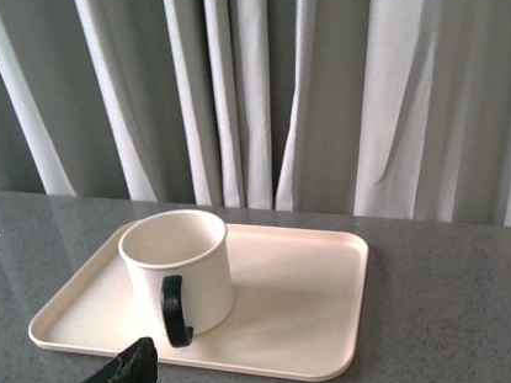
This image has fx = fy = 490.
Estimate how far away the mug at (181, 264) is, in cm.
48.2
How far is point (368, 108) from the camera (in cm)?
54.5
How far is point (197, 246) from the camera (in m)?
0.491
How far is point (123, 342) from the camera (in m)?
0.455
